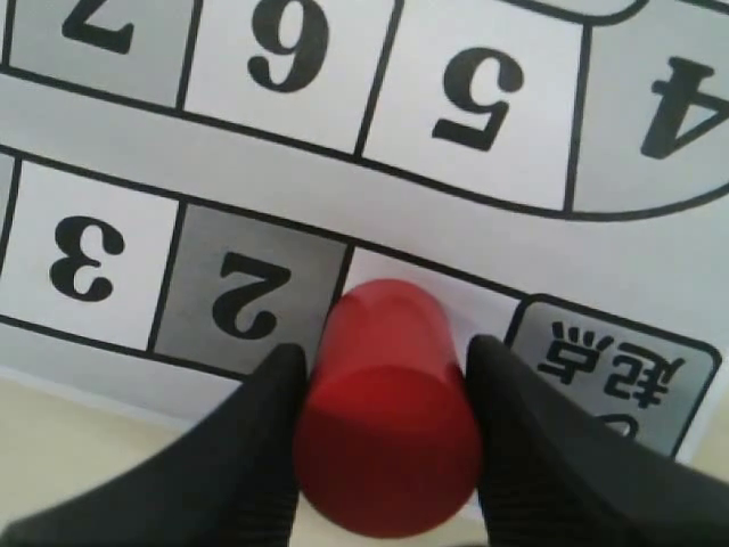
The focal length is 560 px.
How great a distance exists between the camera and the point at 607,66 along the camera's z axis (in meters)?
0.132

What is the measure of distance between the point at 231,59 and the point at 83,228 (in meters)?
0.061

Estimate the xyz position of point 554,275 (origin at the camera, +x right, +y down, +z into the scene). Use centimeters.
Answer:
(4.9, 0.6, 14.4)

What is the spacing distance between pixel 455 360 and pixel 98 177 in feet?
0.339

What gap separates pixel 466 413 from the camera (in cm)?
9.8

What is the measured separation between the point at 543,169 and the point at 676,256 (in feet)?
0.130

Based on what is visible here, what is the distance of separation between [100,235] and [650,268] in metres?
0.143

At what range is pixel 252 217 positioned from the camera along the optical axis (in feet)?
0.484

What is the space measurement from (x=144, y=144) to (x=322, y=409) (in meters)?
0.088

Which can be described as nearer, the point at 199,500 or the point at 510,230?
the point at 199,500

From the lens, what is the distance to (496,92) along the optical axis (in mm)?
135

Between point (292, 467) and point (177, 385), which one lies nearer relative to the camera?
point (292, 467)

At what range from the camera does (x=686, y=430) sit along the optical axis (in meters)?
0.150

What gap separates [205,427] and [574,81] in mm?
110

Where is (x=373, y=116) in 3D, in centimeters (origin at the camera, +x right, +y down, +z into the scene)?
(0.2, -3.3, 13.9)

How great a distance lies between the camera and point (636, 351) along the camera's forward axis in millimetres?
147

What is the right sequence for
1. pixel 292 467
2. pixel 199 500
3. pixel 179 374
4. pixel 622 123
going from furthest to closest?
1. pixel 179 374
2. pixel 622 123
3. pixel 292 467
4. pixel 199 500

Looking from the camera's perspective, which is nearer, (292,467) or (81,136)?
(292,467)

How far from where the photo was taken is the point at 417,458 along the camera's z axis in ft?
0.323

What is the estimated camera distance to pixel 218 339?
0.156m

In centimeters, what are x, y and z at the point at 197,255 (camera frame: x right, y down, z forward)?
(-4.5, 0.1, 15.1)

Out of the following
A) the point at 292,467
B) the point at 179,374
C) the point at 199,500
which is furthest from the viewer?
the point at 179,374

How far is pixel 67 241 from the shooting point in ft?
0.502
